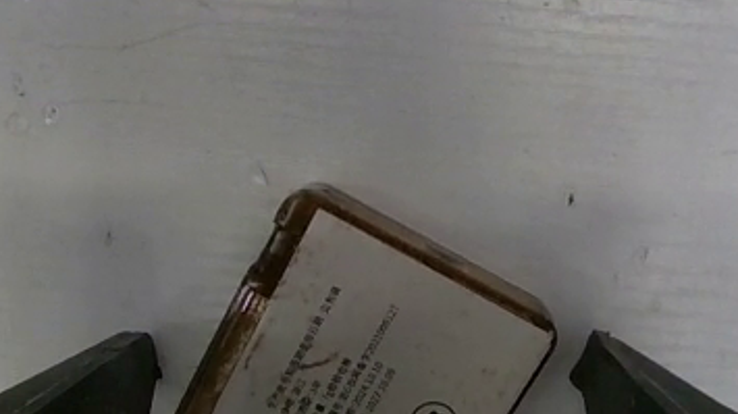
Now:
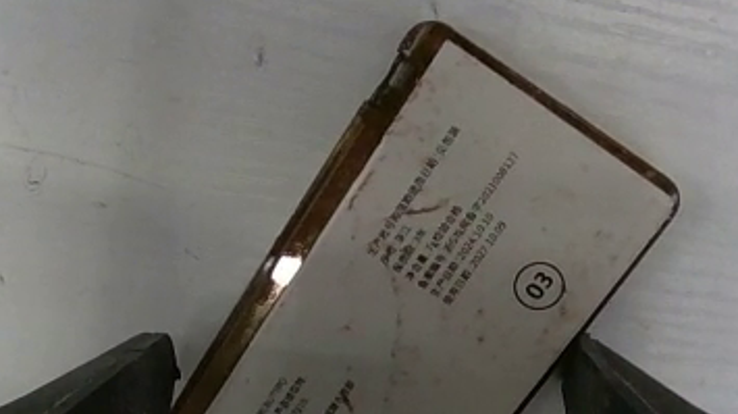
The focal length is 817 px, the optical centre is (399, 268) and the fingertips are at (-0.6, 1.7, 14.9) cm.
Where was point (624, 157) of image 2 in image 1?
[500, 301]
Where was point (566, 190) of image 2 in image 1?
[448, 335]
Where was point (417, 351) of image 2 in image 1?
out of view
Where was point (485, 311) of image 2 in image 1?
out of view
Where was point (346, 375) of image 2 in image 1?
out of view
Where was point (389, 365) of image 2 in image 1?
out of view
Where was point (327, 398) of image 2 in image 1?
out of view
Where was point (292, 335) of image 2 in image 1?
out of view
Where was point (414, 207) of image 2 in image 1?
[307, 361]
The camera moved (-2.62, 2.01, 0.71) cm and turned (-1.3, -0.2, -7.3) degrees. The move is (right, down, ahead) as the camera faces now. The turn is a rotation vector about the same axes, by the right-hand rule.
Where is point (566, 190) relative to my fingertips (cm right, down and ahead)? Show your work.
In image 1: (448, 335)
Lens distortion: small
With the camera's turn undone = (448, 335) rotated by (1.3, 0.2, 7.3) degrees = (443, 322)
Parallax in y = 322 - 190 = 132 px
Pixels from centre = 322 - 268 = 54 px
Depth = (focal length * move down - pixels from centre * move ahead) / parallax = (817 * 2.01 - 54 * 0.71) / 132 = (1642.17 - 38.34) / 132 = 1603.83 / 132 = 12.2 cm
Right of the camera = (x - centre x) * depth / focal length = (566 - 399) * 12.2 / 817 = 2.5 cm
Down from the camera = (y - centre y) * depth / focal length = (190 - 268) * 12.2 / 817 = -1.2 cm
From the fingertips = (right, down, depth) - fingertips = (2.5, -1.2, 12.2) - (-0.6, 1.7, 14.9) = (3.1, -2.9, -2.7) cm
Between the fingers? no
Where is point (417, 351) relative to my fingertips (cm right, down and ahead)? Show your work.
In image 1: out of view, so can't triangulate
Depth ≈ 14.0 cm
Right of the camera = (x - centre x) * depth / focal length = (417 - 399) * 14.0 / 817 = 0.3 cm
Down from the camera = (y - centre y) * depth / focal length = (351 - 268) * 14.0 / 817 = 1.4 cm
From the fingertips = (right, down, depth) - fingertips = (0.3, 1.4, 14.0) - (-0.6, 1.7, 14.9) = (0.9, -0.3, -0.9) cm
Between the fingers? yes
